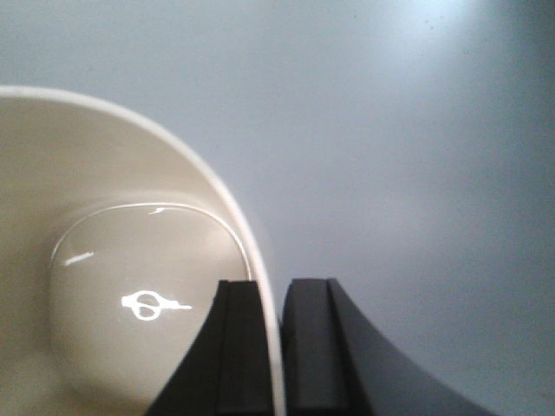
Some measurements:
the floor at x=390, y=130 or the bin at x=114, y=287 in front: The bin
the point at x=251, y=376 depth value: 0.080 meters
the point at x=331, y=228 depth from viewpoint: 1.115 meters
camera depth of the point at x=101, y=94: 1.346 meters
